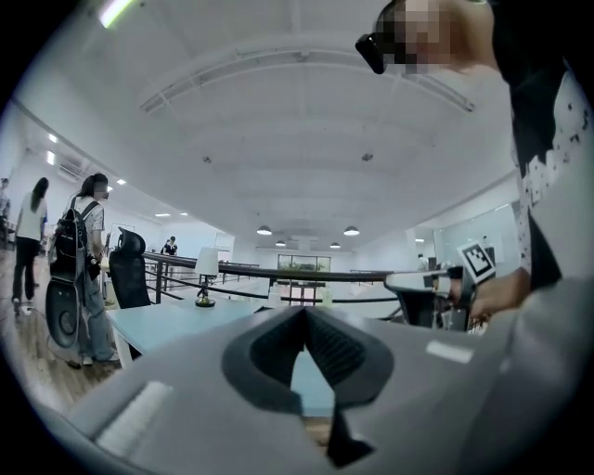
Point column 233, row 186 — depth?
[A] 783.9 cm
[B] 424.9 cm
[B]

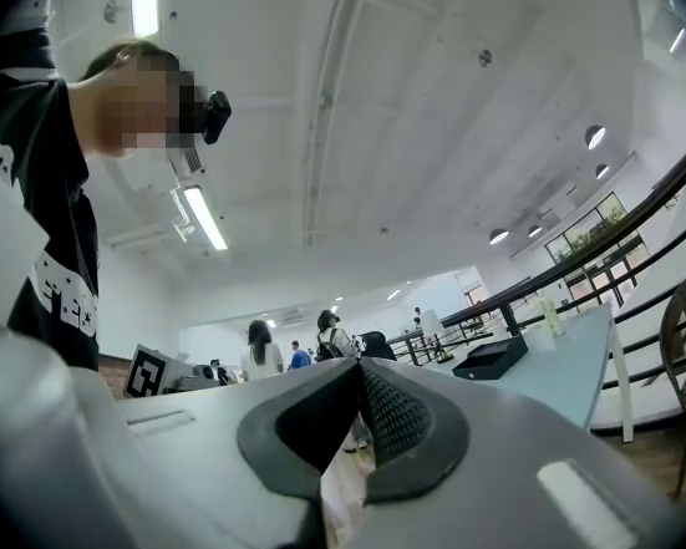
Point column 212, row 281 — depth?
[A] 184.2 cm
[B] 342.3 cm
[B]

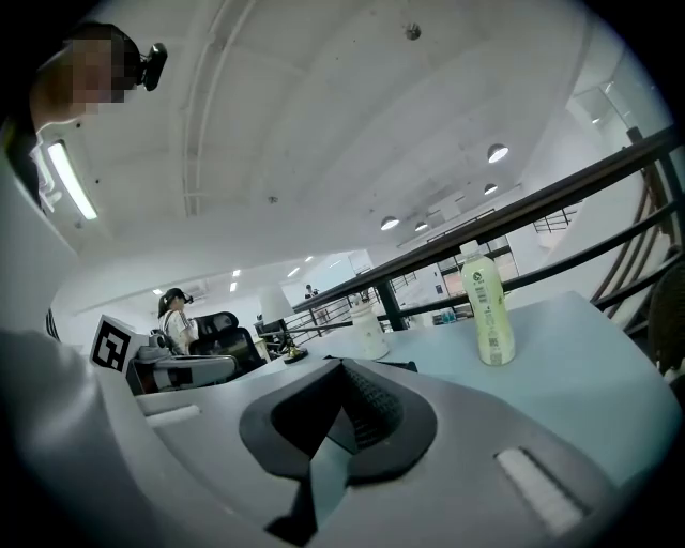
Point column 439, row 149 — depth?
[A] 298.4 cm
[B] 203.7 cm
[A]

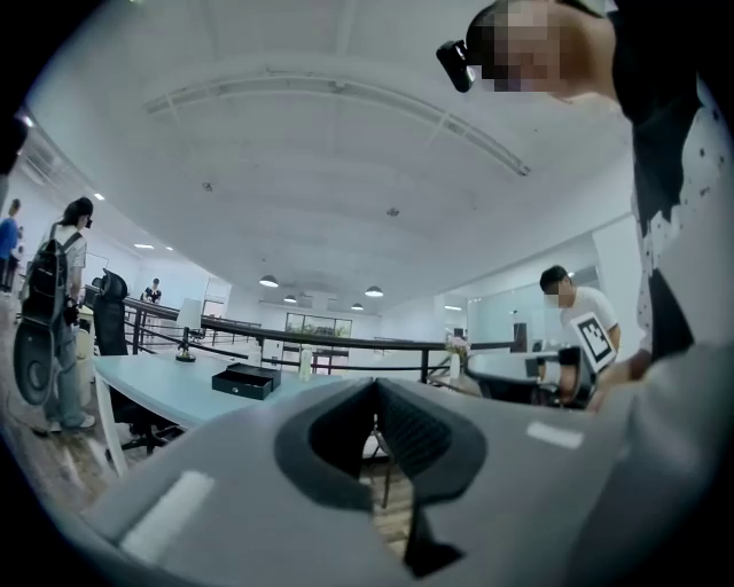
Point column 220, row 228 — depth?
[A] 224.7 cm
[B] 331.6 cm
[B]

